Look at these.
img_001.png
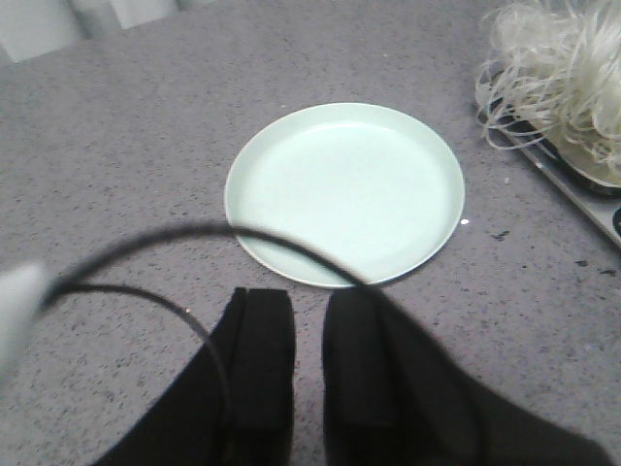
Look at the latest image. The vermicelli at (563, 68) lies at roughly 33 cm from the camera.
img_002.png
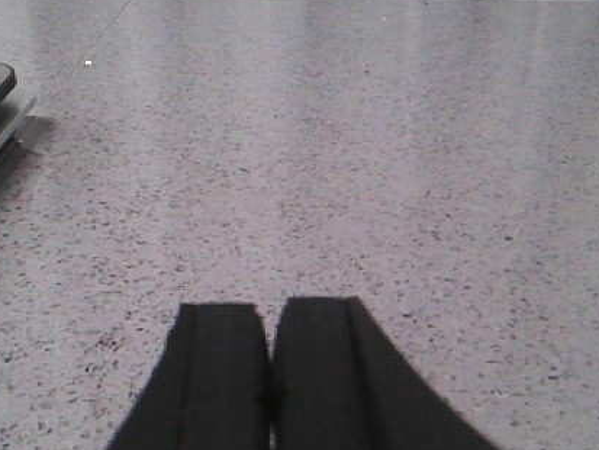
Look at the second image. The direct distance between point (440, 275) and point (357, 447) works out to 21 cm.
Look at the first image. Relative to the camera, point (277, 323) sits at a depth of 10 cm.
